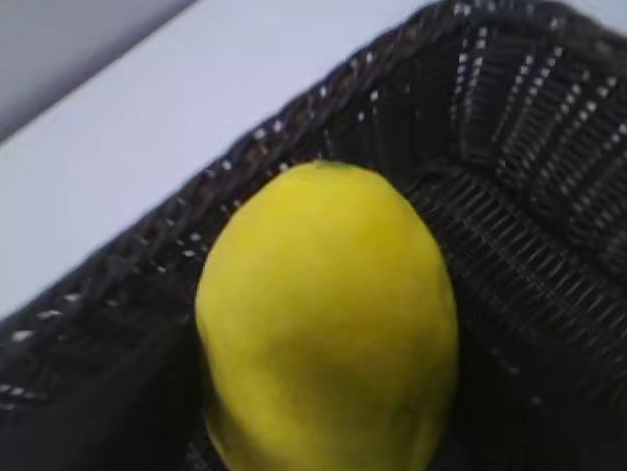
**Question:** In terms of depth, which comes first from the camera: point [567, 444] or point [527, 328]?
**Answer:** Point [567, 444]

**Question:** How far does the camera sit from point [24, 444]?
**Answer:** About 68 millimetres

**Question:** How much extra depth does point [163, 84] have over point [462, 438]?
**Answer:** About 223 millimetres

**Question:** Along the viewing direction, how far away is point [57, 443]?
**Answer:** About 68 millimetres

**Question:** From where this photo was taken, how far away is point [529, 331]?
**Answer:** About 240 millimetres

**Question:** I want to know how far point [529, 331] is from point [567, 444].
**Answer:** About 185 millimetres

